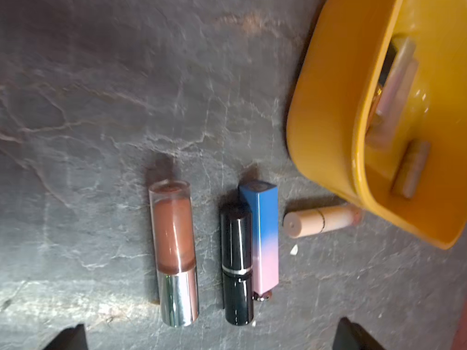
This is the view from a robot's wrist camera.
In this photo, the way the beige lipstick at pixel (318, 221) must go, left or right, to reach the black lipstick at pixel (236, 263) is left.
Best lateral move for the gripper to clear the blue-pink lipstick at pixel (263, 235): left.
